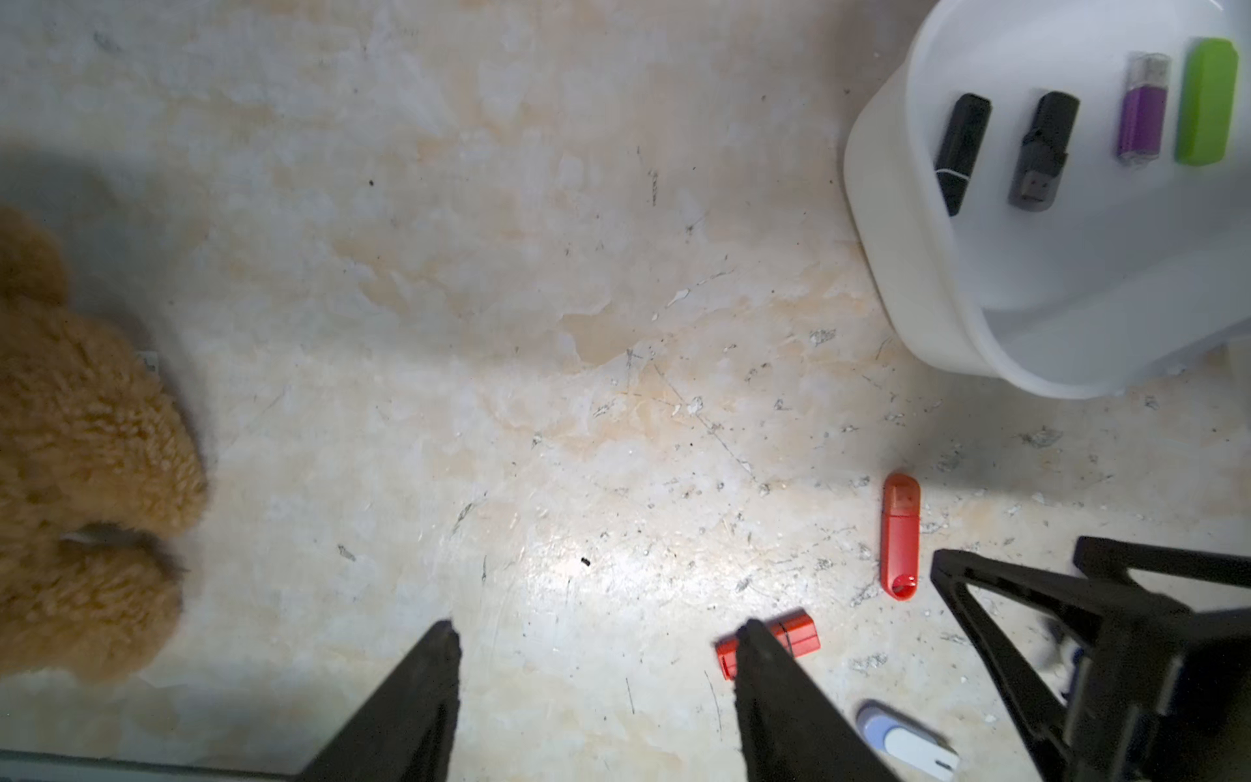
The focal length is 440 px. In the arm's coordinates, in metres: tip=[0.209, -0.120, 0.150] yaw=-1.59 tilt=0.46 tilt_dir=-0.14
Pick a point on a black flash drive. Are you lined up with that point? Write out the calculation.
Black flash drive: at (1044, 148)
Spot straight below the gripper: (599, 486)
Gap right in the picture ≈ 0.230 m
Gap up in the picture ≈ 0.163 m
Picture right, in the arm's axes = (cos(yaw), sin(yaw)) = (cos(-1.59), sin(-1.59)) = (-0.019, -1.000)
Picture up, in the arm's axes = (-sin(yaw), cos(yaw)) = (1.000, -0.019)
Move = gap right × picture right + gap up × picture up = 0.230 × (-0.019, -1.000) + 0.163 × (1.000, -0.019) = (0.159, -0.233) m
Target = tip + move = (0.209, -0.120) + (0.159, -0.233) = (0.368, -0.353) m
Distance to move = √(0.159² + (-0.233)²) = 0.282 m
Lined up (within 0.02 m)? 0.282 ≥ 0.02, so no
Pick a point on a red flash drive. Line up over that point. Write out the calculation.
Red flash drive: at (901, 492)
Spot straight below the gripper: (599, 486)
Gap right in the picture ≈ 0.163 m
Gap up in the picture ≈ -0.005 m
Picture right, in the arm's axes = (cos(yaw), sin(yaw)) = (cos(-1.59), sin(-1.59)) = (-0.019, -1.000)
Picture up, in the arm's axes = (-sin(yaw), cos(yaw)) = (1.000, -0.019)
Move = gap right × picture right + gap up × picture up = 0.163 × (-0.019, -1.000) + (-0.005) × (1.000, -0.019) = (-0.008, -0.163) m
Target = tip + move = (0.209, -0.120) + (-0.008, -0.163) = (0.201, -0.283) m
Distance to move = √((-0.008)² + (-0.163)²) = 0.163 m
Lined up already (within 0.02 m)? 0.163 ≥ 0.02, so no
